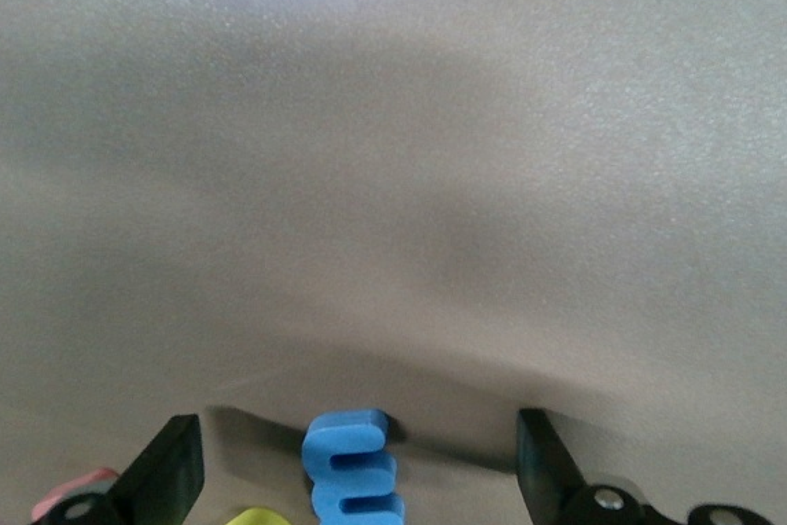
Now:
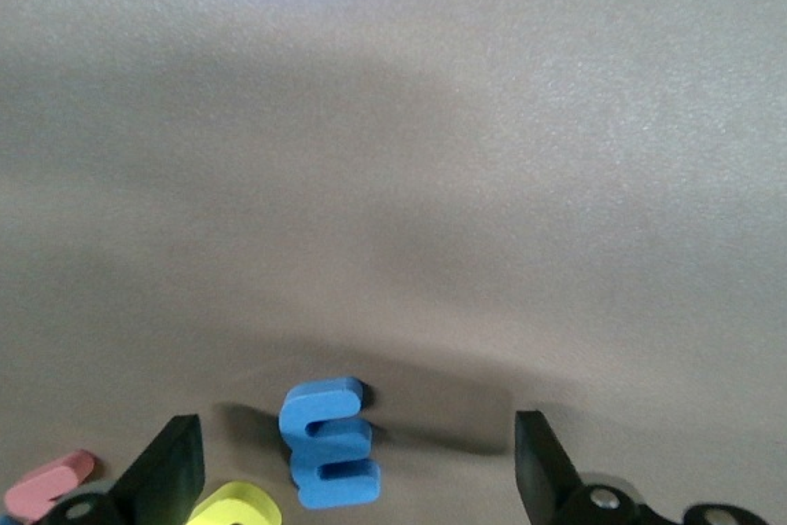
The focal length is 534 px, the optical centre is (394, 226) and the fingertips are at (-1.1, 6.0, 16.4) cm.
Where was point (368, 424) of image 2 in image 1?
[393, 458]
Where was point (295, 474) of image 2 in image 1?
[317, 507]
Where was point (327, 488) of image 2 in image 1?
[349, 522]
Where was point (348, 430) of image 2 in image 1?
[371, 465]
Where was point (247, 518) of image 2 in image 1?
out of view
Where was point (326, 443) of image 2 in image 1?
[349, 477]
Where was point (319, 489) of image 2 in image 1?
[341, 523]
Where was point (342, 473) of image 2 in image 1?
[365, 508]
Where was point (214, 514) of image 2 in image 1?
out of view
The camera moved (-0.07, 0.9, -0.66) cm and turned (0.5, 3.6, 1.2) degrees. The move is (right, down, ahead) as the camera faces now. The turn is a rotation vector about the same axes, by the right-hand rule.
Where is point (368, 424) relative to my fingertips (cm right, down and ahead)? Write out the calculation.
In image 1: (393, 458)
Lens distortion: small
Without the rotation = (393, 458) rotated by (-0.5, -3.6, -1.2) degrees = (364, 464)
Shift in y = 464 − 424 = 40 px
Pixels from centre = 464 − 226 = 238 px
Depth = (focal length × move down − pixels from centre × move ahead) ÷ shift = (534 × 0.9 − 238 × (-0.66)) ÷ 40 = (480.6 − (-157.08)) ÷ 40 = 637.68 ÷ 40 = 15.9 cm
Right of the camera = (x − centre x) × depth ÷ focal length = (368 − 394) × 15.9 ÷ 534 = -0.8 cm
Down from the camera = (y − centre y) × depth ÷ focal length = (424 − 226) × 15.9 ÷ 534 = 5.9 cm
Offset = (right, down, depth) − fingertips = (-0.8, 5.9, 15.9) − (-1.1, 6.0, 16.4) = (0.3, -0.1, -0.5) cm
Is that point where the fingertips would close? yes
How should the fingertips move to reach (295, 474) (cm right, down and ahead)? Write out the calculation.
In image 1: (317, 507)
Lens distortion: small
Without the rotation = (317, 507) rotated by (-0.5, -3.6, -1.2) degrees = (288, 518)
Shift in y = 518 − 474 = 44 px
Pixels from centre = 518 − 226 = 292 px
Depth = (focal length × move down − pixels from centre × move ahead) ÷ shift = (534 × 0.9 − 292 × (-0.66)) ÷ 44 = (480.6 − (-192.72)) ÷ 44 = 673.32 ÷ 44 = 15.3 cm
Right of the camera = (x − centre x) × depth ÷ focal length = (295 − 394) × 15.3 ÷ 534 = -2.8 cm
Down from the camera = (y − centre y) × depth ÷ focal length = (474 − 226) × 15.3 ÷ 534 = 7.1 cm
Offset = (right, down, depth) − fingertips = (-2.8, 7.1, 15.3) − (-1.1, 6.0, 16.4) = (-1.7, 1.1, -1.1) cm
Is that point where the fingertips would close? maybe
